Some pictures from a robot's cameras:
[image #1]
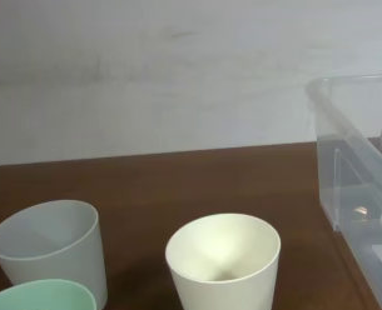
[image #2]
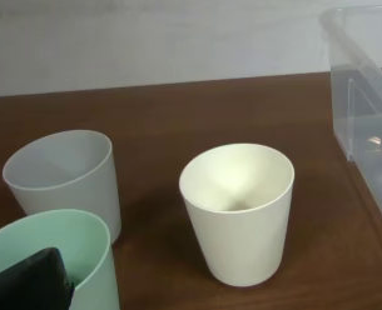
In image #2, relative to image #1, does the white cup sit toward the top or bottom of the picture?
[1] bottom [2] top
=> [2] top
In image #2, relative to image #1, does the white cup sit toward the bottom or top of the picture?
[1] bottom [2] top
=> [2] top
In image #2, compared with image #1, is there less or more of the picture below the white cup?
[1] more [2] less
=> [1] more
